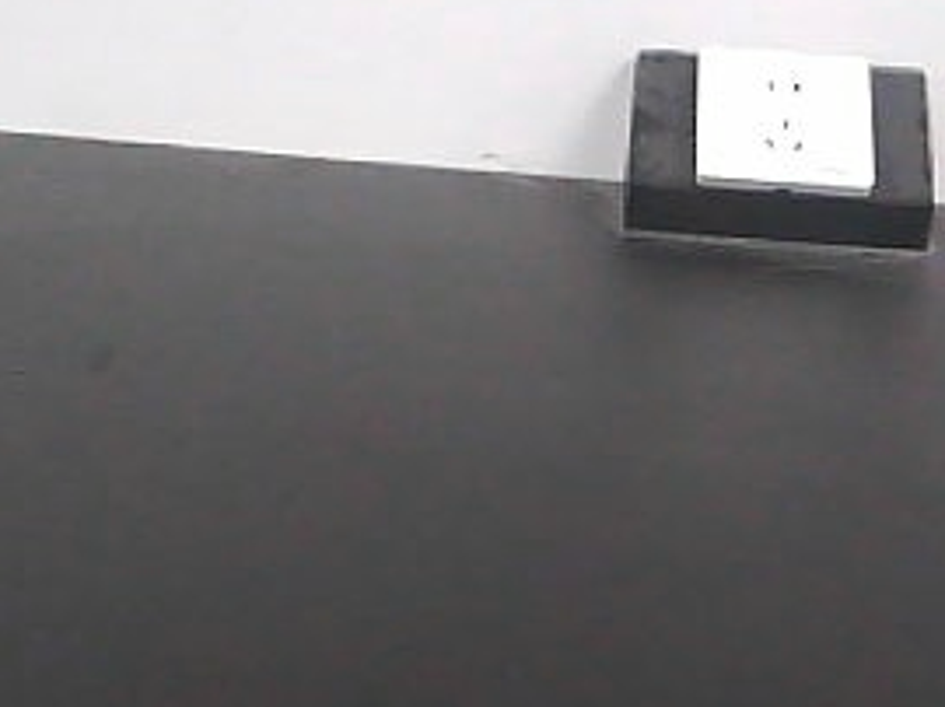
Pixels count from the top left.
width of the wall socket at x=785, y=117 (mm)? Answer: 83 mm
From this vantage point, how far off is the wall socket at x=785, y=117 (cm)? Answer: 82.4 cm
